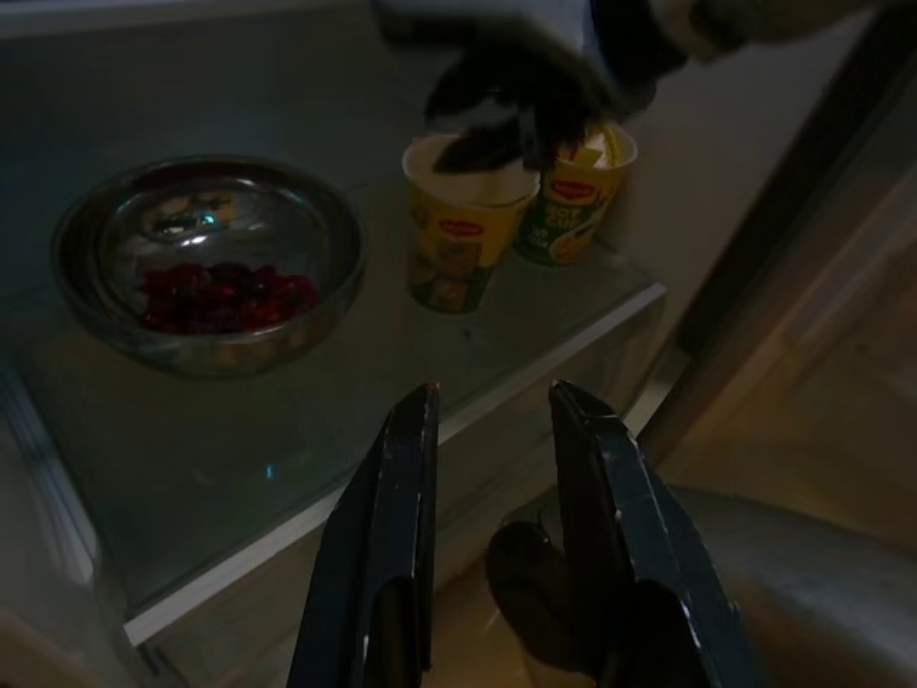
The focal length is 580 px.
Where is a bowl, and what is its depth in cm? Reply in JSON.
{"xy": [234, 222], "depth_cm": 40.8}
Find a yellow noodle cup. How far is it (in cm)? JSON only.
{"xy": [466, 215], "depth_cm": 37.7}
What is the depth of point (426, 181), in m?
0.381
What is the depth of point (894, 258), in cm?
40.9
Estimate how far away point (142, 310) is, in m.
0.367
